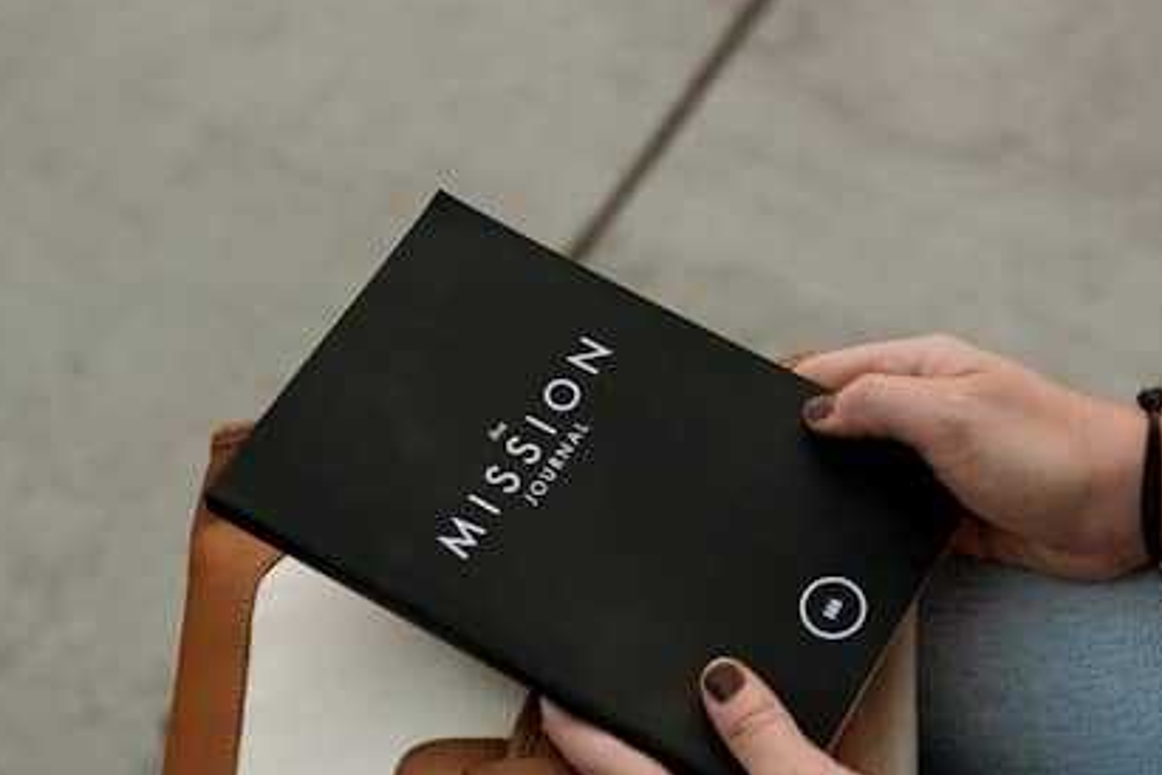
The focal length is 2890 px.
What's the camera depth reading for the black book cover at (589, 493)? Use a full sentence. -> The z-distance from the camera to the black book cover at (589, 493) is 940 millimeters.
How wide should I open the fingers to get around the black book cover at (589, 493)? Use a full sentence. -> Measured across, the black book cover at (589, 493) comes to 147 millimeters.
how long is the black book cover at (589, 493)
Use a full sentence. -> Based on the photo, the length of the black book cover at (589, 493) is estimated at 210 millimeters.
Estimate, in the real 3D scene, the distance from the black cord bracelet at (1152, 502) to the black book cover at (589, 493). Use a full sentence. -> distance from the black cord bracelet at (1152, 502) to the black book cover at (589, 493) is roughly 195 millimeters
